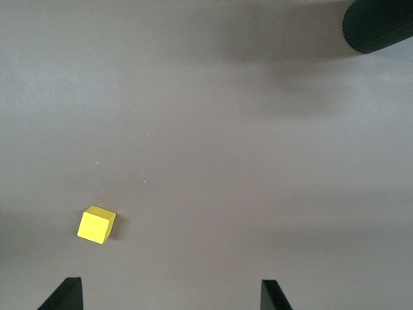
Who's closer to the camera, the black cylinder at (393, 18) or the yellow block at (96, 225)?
black cylinder

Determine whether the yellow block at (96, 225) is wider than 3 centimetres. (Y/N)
Y

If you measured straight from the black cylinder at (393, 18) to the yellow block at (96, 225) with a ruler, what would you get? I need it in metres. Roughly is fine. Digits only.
0.56

